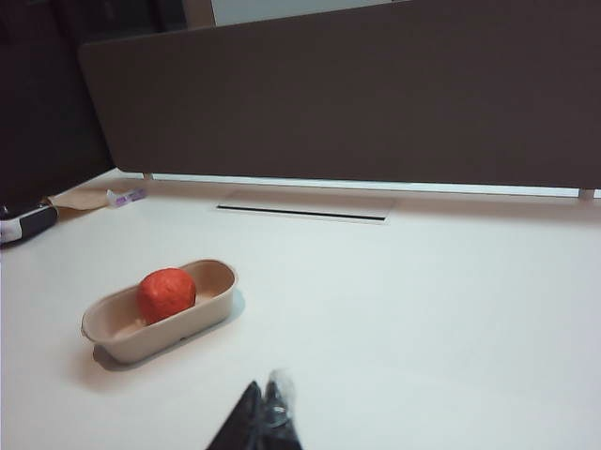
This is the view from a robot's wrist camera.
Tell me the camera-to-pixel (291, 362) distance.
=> It's 484 mm away.
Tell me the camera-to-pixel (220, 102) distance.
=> It's 943 mm away.
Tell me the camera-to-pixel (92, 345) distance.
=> It's 556 mm away.
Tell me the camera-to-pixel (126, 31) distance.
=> It's 1712 mm away.
